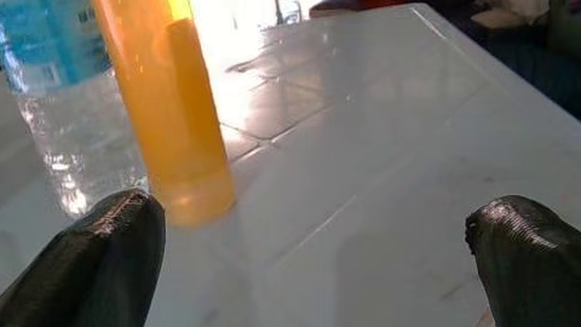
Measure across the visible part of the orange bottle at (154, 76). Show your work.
Actual size ≈ 4.9 cm
Edges: (120, 85), (204, 65)
Size in pixels = √((204 − 120)² + (85 − 65)²) = 86 px
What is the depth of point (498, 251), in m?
0.092
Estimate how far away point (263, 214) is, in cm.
30.2
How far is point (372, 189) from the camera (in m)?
0.306
